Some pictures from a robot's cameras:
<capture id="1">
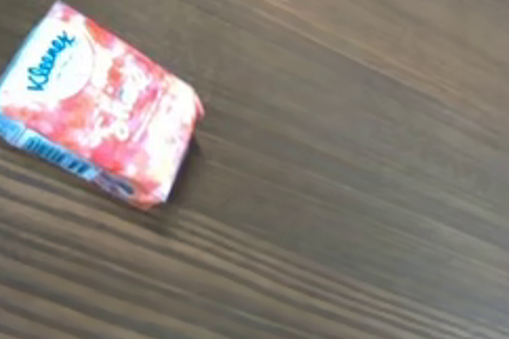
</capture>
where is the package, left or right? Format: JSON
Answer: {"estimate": "left"}
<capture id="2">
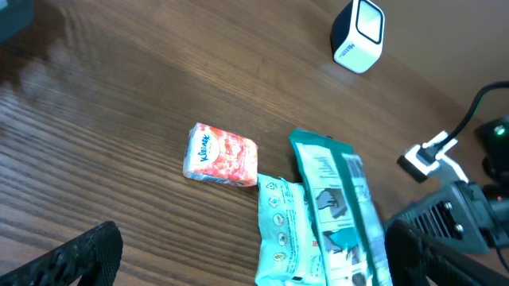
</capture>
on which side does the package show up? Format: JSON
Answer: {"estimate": "right"}
